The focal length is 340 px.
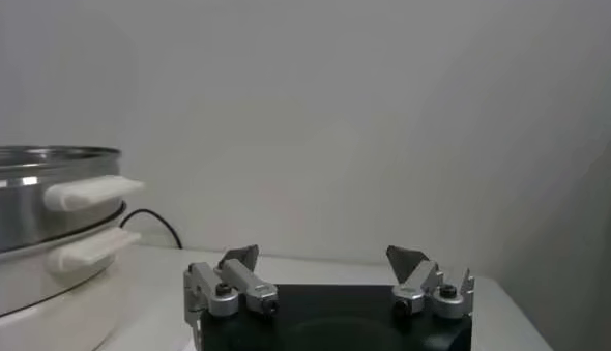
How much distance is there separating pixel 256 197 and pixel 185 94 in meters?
0.24

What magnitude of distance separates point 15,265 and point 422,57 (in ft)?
1.90

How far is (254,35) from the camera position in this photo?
0.62 metres

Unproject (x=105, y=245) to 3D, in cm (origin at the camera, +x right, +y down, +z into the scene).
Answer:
(-20.2, 7.1, 34.2)

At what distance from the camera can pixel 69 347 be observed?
1.132 ft

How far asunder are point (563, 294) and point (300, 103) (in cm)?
54.7

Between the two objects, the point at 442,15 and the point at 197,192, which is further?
the point at 197,192

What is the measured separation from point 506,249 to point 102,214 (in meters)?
0.59

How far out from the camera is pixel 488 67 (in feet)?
1.74

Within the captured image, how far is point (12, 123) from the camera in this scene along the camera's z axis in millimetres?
756

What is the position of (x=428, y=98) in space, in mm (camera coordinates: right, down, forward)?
(203, -127, 558)

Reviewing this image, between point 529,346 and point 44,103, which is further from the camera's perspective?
point 44,103

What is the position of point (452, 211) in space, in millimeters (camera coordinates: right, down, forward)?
(249, 61, 573)

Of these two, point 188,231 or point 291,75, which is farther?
point 188,231

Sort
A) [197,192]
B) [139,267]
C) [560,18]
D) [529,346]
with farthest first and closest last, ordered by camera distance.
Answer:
[197,192], [139,267], [560,18], [529,346]

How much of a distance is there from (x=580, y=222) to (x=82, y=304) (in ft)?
2.29

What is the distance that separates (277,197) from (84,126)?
448 millimetres

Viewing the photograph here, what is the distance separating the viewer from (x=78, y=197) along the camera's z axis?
301 mm

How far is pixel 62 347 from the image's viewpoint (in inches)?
13.27

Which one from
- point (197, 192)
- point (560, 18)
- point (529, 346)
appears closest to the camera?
point (529, 346)

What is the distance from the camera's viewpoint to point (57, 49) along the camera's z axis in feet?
2.32

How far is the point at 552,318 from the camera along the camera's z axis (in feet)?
1.84

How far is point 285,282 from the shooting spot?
56.5 cm
